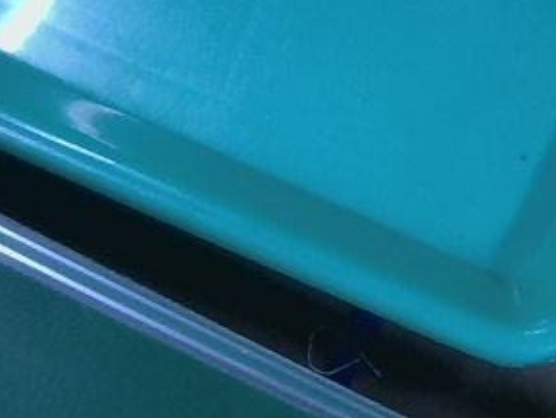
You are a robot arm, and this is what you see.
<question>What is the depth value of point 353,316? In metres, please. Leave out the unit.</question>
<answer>0.269</answer>
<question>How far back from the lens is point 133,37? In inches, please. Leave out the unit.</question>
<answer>10.7</answer>
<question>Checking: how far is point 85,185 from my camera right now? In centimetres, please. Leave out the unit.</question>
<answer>25.3</answer>
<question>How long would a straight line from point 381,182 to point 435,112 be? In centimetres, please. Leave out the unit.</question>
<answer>2.5</answer>
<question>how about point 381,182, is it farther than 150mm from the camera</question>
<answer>yes</answer>
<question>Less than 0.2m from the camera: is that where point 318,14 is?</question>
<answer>no</answer>
